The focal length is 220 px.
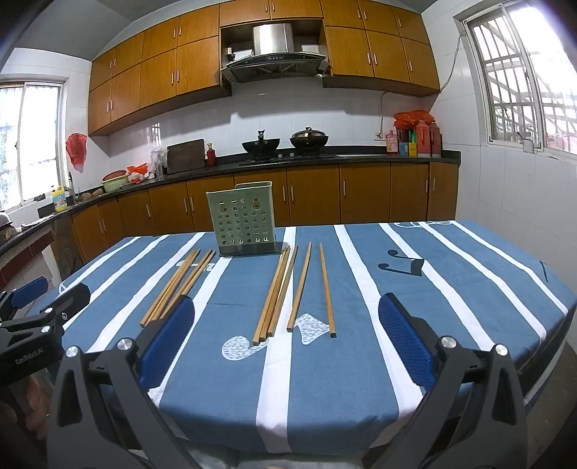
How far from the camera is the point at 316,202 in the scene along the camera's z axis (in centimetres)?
161.3

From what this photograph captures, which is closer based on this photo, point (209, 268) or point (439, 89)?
point (209, 268)

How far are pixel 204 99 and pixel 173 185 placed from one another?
942mm

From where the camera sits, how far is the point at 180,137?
1.92 meters

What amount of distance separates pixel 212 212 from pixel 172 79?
182.8cm

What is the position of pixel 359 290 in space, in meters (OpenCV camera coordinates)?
(0.111, 0.086, 0.321)

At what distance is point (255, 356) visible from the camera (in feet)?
0.72

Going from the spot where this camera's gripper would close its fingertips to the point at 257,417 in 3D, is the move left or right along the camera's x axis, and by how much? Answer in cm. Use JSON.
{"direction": "left", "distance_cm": 2.9}

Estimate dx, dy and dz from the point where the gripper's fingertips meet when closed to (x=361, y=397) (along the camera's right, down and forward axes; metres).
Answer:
(0.068, 0.117, 0.031)

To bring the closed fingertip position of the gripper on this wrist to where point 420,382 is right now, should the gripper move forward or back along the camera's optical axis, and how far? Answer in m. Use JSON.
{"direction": "back", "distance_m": 0.071}

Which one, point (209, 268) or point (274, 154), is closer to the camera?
point (209, 268)

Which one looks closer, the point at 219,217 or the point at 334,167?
the point at 219,217

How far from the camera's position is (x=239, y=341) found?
0.795 ft

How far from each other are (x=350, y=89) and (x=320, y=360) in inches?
90.61

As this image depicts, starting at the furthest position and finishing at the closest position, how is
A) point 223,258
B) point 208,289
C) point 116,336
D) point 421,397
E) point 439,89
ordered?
point 439,89
point 223,258
point 208,289
point 116,336
point 421,397

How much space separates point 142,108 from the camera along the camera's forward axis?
1458 mm

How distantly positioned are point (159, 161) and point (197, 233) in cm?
180.2

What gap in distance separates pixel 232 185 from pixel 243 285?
51.72 inches

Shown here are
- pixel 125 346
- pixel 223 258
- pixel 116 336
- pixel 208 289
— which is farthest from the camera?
pixel 223 258

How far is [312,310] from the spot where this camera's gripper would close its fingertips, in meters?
0.18

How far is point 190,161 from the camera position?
1958 mm

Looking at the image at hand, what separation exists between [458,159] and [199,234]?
6.852 feet

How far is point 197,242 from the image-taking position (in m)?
0.56

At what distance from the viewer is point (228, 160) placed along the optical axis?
200.7 centimetres

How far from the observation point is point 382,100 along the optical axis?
5.929ft

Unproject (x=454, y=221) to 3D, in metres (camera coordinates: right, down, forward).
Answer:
(0.545, -0.044, 0.571)

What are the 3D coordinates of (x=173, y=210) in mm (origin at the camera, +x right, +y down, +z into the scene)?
(-915, -197, 1598)
